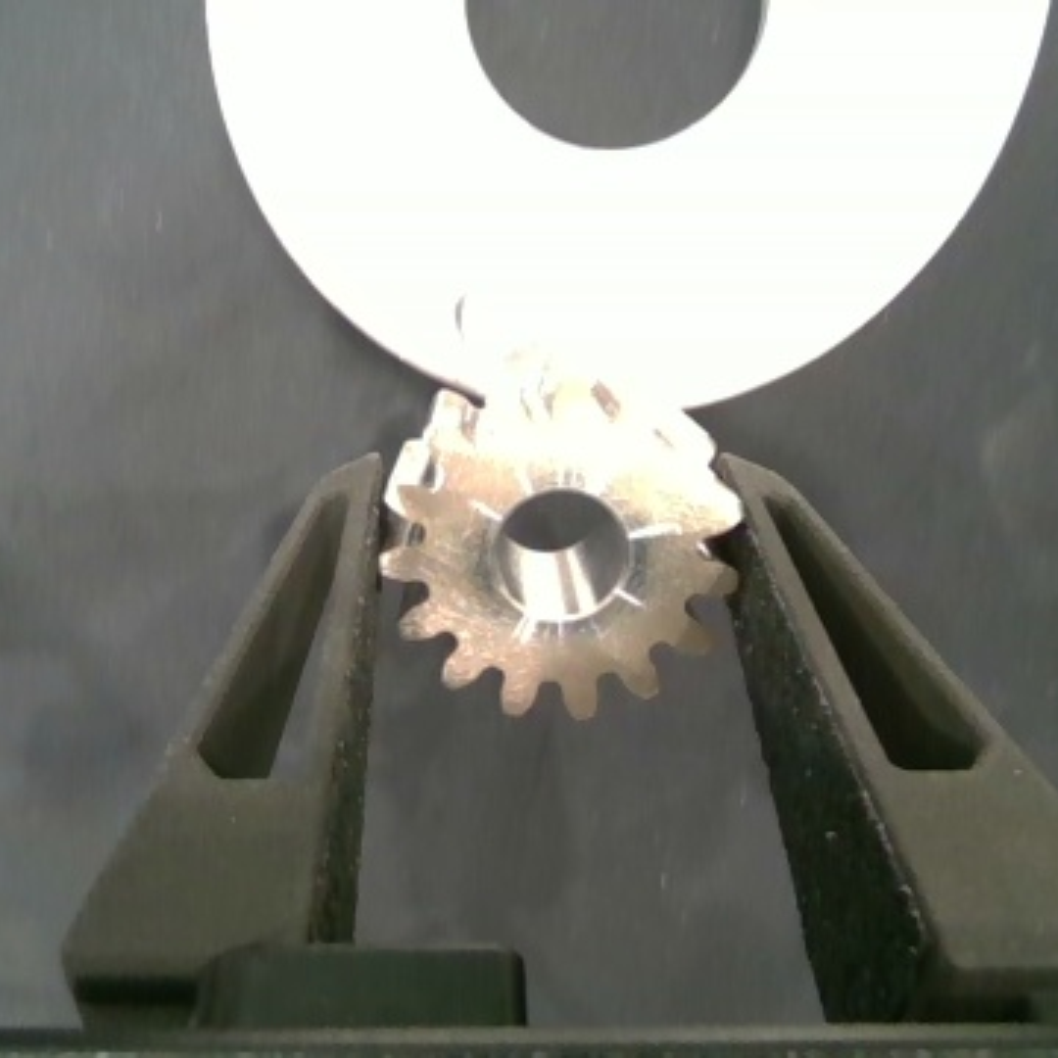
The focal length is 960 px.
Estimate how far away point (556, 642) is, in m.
0.11
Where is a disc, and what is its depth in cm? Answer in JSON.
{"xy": [686, 260], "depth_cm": 16.4}
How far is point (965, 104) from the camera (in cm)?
15.4
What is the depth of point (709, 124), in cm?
15.7
